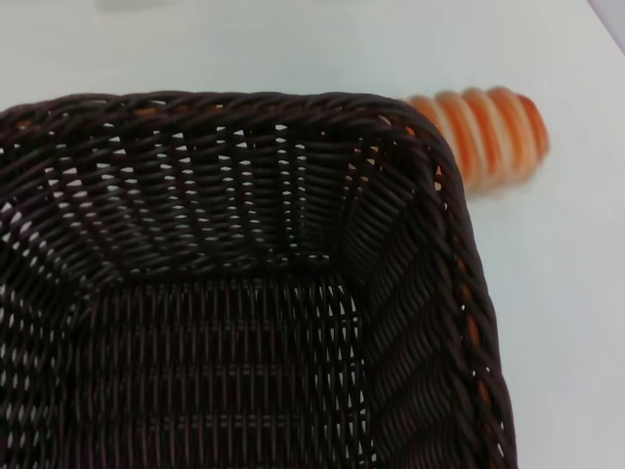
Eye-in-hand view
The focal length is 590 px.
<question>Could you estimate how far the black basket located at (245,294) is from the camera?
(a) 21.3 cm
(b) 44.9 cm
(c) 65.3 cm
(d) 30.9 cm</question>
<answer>d</answer>
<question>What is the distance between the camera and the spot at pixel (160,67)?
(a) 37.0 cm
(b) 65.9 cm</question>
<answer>a</answer>
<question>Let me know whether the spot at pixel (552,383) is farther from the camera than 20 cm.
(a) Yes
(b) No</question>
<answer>a</answer>
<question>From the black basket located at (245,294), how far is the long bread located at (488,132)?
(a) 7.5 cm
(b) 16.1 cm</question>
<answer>b</answer>
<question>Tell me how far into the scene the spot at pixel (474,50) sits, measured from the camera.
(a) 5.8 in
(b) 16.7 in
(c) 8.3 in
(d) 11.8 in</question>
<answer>b</answer>
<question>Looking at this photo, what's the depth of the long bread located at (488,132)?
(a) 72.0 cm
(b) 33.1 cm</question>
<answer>b</answer>
